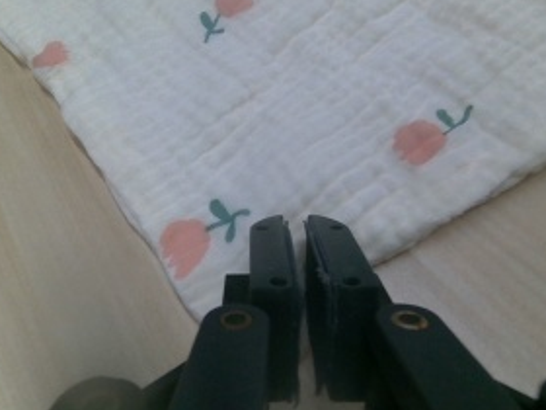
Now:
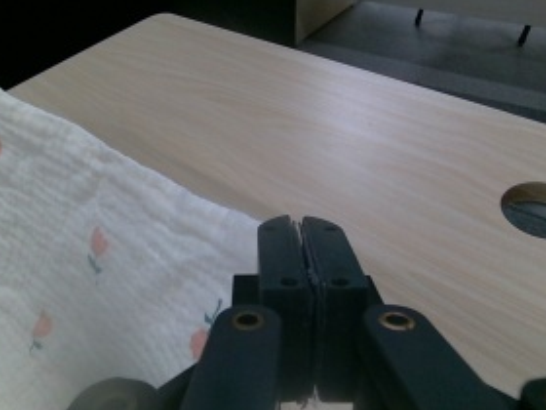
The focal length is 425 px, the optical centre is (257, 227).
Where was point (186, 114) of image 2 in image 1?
out of view
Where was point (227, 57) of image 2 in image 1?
out of view
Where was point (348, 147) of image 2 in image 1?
out of view
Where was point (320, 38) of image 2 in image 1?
out of view
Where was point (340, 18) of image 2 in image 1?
out of view
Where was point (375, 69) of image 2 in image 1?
out of view
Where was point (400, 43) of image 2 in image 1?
out of view
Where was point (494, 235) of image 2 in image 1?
out of view
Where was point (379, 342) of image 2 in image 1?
on the gripper
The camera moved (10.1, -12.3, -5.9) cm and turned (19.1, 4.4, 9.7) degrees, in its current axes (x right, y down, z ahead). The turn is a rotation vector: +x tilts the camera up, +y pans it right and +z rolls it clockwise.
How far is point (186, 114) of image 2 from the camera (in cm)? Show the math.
Same point in image 1: out of view, so can't triangulate
Depth ≈ 40.8 cm
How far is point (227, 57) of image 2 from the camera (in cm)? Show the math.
Same point in image 1: out of view, so can't triangulate
Depth ≈ 47.0 cm
